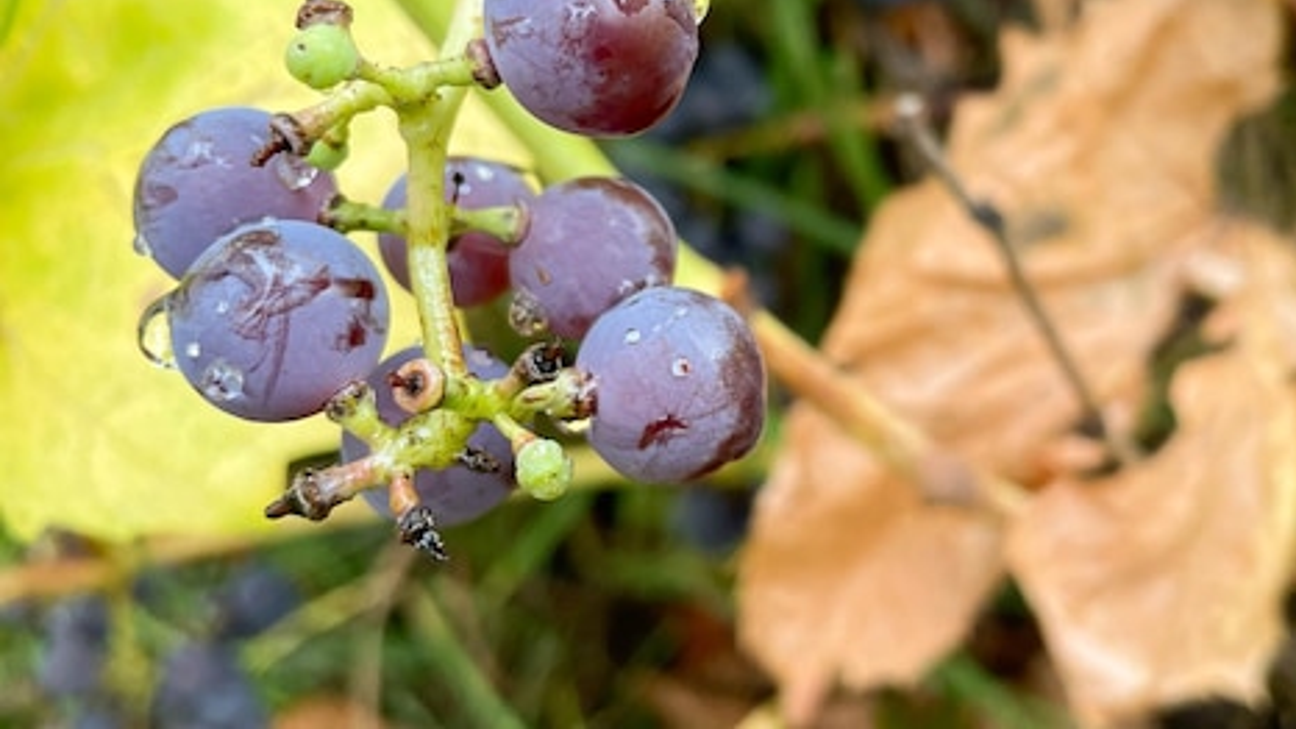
<question>To pick up the purple grape located at (276, 321), how wide is it across?</question>
<answer>Looks like 15 mm.</answer>
<question>Estimate the camera's range to the withered leaf located at (969, 335).</question>
<answer>The withered leaf located at (969, 335) sits about 314 mm away.</answer>
